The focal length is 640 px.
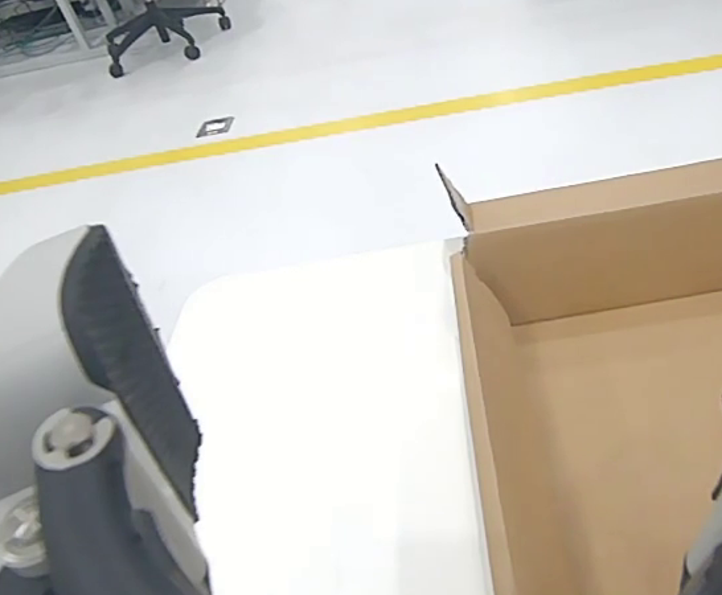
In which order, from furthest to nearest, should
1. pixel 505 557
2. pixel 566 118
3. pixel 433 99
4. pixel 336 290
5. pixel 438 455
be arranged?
pixel 433 99
pixel 566 118
pixel 336 290
pixel 438 455
pixel 505 557

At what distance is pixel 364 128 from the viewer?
7.063 ft

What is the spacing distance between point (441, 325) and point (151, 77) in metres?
2.923

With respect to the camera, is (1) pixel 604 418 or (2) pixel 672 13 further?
(2) pixel 672 13

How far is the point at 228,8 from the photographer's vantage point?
11.213 feet

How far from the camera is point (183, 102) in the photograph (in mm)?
2673

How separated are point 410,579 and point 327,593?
4.3cm

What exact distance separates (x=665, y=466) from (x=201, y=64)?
2996 millimetres

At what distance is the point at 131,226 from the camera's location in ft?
6.762

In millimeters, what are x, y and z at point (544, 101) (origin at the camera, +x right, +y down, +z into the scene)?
(604, -649, 2005)

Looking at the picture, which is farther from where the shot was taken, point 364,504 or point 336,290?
point 336,290

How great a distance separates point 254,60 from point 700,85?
1.871 metres

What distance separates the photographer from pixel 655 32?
2162 millimetres

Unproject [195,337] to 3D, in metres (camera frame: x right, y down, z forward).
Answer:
(-0.120, 0.029, 0.480)

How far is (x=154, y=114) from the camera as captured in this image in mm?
2664

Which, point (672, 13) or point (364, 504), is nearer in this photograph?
point (364, 504)

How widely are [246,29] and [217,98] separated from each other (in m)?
0.717

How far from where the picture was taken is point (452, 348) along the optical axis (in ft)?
1.376

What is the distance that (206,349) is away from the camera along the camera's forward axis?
0.470 meters

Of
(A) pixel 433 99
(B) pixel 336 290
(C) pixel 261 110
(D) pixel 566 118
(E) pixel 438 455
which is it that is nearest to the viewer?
(E) pixel 438 455

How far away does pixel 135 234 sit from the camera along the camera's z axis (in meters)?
2.025

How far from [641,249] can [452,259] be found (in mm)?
120

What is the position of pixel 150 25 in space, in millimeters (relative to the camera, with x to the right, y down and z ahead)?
(-1057, -1360, 3188)
